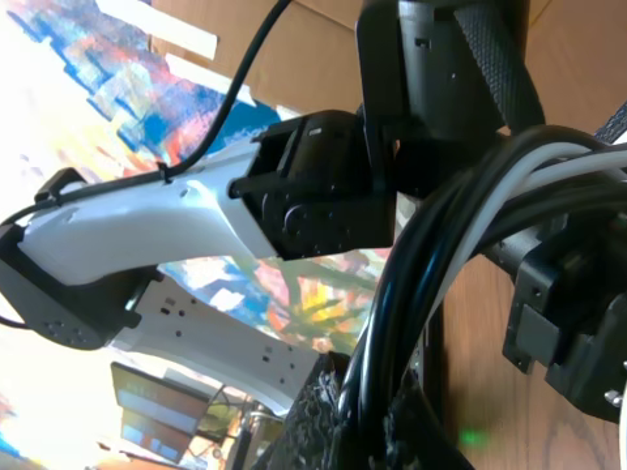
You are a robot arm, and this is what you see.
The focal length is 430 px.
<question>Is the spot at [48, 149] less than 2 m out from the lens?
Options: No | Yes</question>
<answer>Yes</answer>
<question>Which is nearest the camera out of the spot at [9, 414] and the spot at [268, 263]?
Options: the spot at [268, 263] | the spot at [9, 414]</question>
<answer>the spot at [268, 263]</answer>
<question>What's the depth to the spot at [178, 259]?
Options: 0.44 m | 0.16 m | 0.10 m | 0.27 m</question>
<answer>0.27 m</answer>
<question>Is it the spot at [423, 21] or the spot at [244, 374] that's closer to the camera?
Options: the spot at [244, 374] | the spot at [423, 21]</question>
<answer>the spot at [423, 21]</answer>
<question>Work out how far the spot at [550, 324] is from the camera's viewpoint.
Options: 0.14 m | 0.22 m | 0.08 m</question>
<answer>0.14 m</answer>
